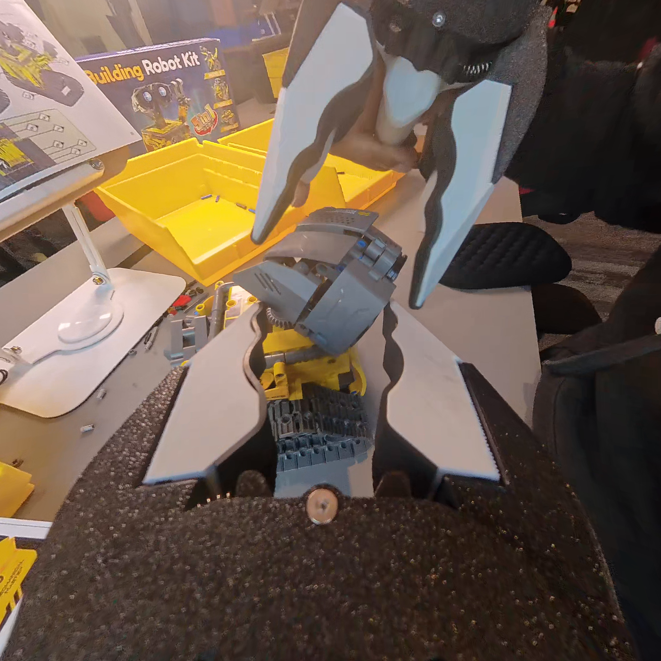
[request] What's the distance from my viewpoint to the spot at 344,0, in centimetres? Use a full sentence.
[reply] The estimated depth of the spot at 344,0 from the camera is 11 cm.
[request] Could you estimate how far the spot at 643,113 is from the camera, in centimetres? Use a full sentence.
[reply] From the viewpoint of this photo, the spot at 643,113 is 21 cm away.
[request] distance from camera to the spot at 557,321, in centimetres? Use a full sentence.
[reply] Relative to the camera, the spot at 557,321 sits at a depth of 40 cm.
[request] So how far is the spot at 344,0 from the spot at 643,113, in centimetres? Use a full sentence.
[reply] The distance separating the spot at 344,0 and the spot at 643,113 is roughly 26 cm.
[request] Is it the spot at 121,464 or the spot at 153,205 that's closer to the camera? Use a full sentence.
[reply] For the spot at 121,464 versus the spot at 153,205, closer to the camera is the spot at 121,464.
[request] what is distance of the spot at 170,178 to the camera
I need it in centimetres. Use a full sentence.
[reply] The depth of the spot at 170,178 is 53 cm.
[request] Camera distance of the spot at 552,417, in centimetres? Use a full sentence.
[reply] Relative to the camera, the spot at 552,417 sits at a depth of 22 cm.
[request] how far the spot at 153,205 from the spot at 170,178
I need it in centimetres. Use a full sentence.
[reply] The Euclidean distance from the spot at 153,205 to the spot at 170,178 measures 6 cm.
